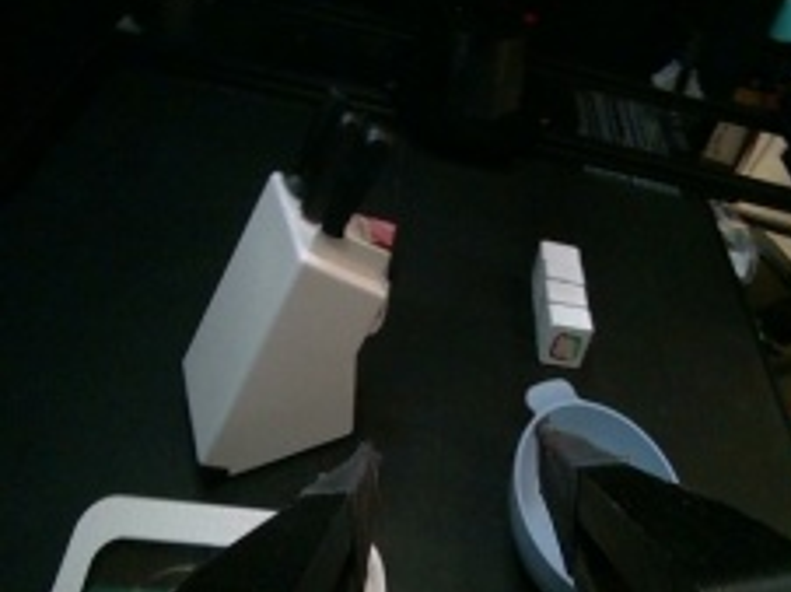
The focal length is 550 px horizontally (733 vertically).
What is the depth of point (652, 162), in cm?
68.5
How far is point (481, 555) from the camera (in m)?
0.38
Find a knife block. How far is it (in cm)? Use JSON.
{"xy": [271, 359], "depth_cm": 33.4}
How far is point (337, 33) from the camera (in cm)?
76.2
